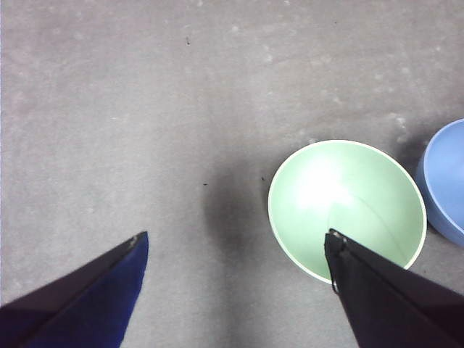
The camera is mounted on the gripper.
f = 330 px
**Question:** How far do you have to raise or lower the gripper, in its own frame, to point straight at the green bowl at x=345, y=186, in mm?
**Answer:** Go 78 millimetres down.

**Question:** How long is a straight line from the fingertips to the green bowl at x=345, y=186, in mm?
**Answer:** It's 288 millimetres.

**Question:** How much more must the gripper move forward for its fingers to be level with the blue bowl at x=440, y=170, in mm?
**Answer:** 258 millimetres more.

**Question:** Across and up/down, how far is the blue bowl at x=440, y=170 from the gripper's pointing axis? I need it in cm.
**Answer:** Move the gripper 24.3 centimetres to the right and 6.2 centimetres down.

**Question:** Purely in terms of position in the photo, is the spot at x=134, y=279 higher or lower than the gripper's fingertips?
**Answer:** In the photo, the spot at x=134, y=279 appears lower than the gripper's fingertips.

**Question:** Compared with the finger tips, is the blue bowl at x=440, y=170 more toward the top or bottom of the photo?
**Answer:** The blue bowl at x=440, y=170 is nearer the top of the photo than the finger tips.

